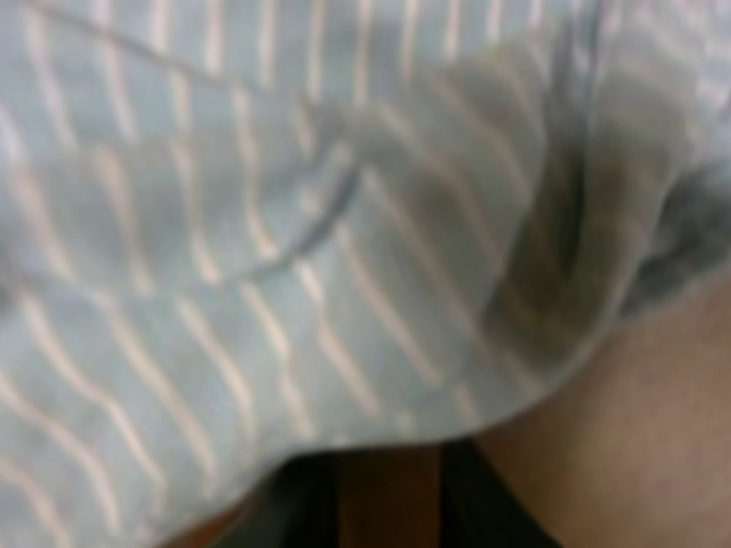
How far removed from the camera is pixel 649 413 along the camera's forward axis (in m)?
0.122

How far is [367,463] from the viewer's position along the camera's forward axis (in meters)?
0.106

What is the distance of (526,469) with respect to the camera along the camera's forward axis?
0.114 m

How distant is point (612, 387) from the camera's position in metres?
0.119

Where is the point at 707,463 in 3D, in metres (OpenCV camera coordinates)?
(0.092, 0.051, 0.126)

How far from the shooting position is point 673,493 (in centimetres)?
12.4

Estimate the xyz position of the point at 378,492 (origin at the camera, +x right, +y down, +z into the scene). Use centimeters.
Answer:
(0.3, 4.7, 10.6)

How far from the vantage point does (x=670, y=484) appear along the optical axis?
0.405ft

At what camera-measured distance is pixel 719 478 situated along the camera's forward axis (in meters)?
0.127

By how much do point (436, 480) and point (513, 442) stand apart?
0.021m

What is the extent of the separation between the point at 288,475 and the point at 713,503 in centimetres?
12.2

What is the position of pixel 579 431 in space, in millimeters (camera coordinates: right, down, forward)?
(52, 39, 117)

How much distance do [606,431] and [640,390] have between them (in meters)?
0.014

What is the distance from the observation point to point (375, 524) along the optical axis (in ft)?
0.349

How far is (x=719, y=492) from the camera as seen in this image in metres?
0.127

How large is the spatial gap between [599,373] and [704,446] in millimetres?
40
